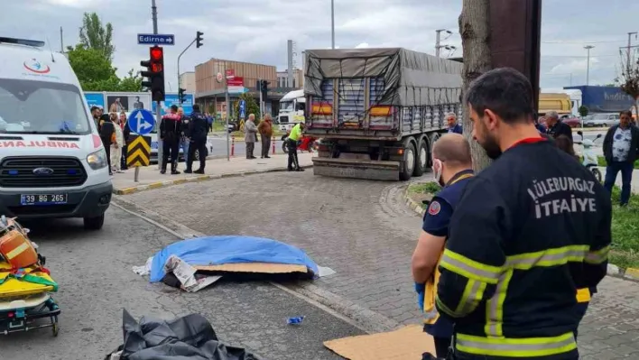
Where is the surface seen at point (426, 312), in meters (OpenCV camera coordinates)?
(0.58, 0.72, 3.12)

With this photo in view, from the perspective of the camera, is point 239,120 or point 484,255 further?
point 239,120

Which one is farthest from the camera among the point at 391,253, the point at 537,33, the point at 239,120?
the point at 239,120

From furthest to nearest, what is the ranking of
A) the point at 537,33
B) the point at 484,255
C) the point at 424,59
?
the point at 424,59
the point at 537,33
the point at 484,255

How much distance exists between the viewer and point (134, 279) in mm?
6461

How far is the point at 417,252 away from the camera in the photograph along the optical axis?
2.89 meters

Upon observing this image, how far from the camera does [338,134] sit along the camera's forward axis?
15805 millimetres

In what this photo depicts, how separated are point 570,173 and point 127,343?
9.71ft

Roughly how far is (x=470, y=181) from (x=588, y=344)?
353cm

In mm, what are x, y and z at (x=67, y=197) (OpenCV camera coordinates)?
(-3496, 238, 7977)

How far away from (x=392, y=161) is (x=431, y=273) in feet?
42.7

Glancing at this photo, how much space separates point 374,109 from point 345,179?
2177mm

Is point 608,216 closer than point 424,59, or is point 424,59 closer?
point 608,216

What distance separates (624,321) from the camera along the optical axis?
527 cm

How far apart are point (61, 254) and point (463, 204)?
6.77 m

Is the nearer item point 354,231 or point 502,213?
point 502,213

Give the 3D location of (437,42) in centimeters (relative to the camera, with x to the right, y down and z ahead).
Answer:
(1081, -1259, 5281)

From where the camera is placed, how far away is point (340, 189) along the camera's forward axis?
47.2 ft

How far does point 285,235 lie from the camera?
9.02 metres

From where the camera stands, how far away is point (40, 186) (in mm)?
7781

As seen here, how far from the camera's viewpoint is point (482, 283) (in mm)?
1832

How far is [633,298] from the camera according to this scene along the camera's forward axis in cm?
596

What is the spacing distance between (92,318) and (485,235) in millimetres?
4428
